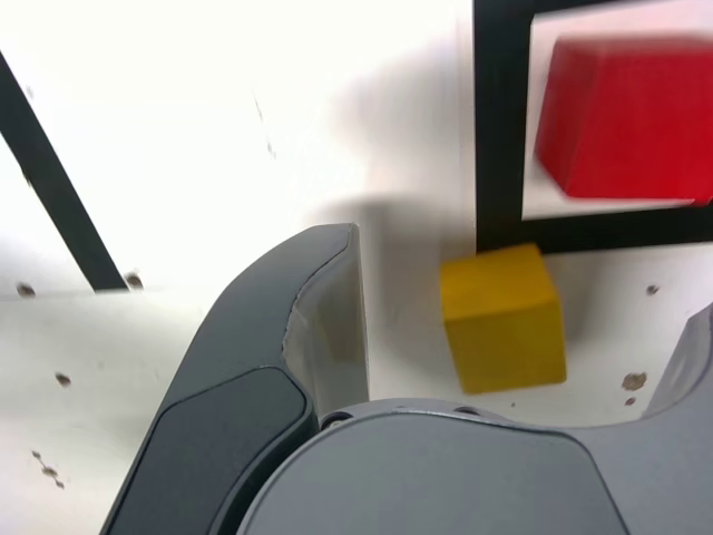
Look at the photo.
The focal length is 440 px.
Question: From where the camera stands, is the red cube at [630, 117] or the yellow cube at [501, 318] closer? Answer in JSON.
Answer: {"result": "red cube"}

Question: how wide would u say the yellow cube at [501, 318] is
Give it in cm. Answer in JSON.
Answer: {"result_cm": 4.0}

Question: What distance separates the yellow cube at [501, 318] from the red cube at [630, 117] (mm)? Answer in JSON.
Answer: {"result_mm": 73}

